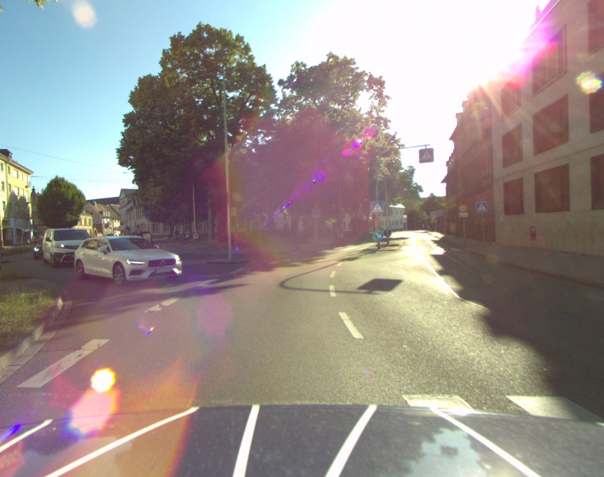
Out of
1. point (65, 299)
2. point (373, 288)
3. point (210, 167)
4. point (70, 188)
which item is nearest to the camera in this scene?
point (65, 299)

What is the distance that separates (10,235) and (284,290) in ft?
206

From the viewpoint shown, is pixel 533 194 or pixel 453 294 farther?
pixel 533 194

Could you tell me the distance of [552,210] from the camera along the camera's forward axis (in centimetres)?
1853

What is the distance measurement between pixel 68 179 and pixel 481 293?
77.2 metres

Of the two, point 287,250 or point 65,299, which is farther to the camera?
point 287,250

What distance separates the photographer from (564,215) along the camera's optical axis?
56.6ft

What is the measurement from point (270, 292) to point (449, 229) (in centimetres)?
5129

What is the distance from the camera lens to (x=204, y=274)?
12.5 meters

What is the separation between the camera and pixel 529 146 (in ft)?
66.4

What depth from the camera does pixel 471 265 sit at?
52.2ft

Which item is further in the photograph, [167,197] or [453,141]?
[453,141]

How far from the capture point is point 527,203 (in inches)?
819

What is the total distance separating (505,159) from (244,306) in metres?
22.3

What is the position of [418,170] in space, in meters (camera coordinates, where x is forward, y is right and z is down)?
(57.15, 17.56, -10.71)

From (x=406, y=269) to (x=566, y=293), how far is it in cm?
518

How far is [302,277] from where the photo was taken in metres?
12.1

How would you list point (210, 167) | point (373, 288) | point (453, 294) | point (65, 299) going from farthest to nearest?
point (210, 167), point (373, 288), point (453, 294), point (65, 299)

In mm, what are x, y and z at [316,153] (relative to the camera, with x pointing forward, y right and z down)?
(27100, 834, -6563)

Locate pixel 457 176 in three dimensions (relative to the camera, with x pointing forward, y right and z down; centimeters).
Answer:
(4249, 1730, -712)

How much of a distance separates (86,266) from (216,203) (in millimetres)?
15147

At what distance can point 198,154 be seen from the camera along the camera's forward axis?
72.4 ft

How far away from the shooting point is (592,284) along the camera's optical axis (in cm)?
1032
